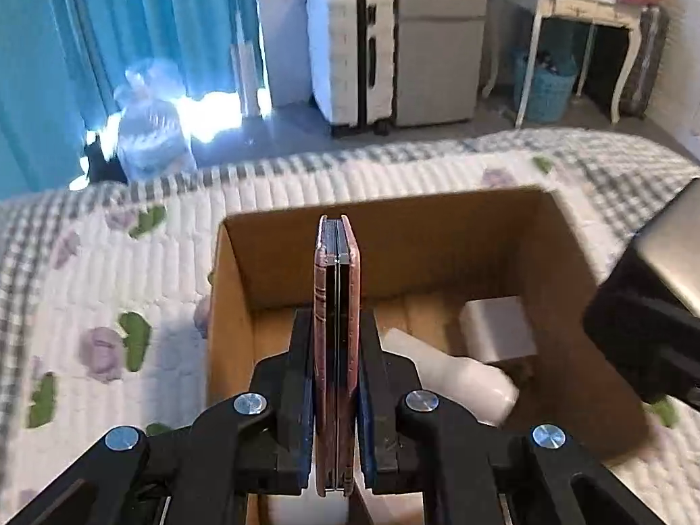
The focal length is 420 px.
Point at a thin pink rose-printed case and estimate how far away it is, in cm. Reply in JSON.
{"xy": [336, 296], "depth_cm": 8.6}
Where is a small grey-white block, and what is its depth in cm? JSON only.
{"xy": [498, 330], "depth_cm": 27.6}
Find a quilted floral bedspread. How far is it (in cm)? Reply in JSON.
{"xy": [76, 316], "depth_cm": 29.3}
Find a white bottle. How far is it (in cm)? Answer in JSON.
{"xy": [455, 370], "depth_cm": 24.3}
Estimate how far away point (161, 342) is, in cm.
29.1
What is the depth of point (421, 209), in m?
0.257
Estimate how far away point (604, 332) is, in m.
0.091
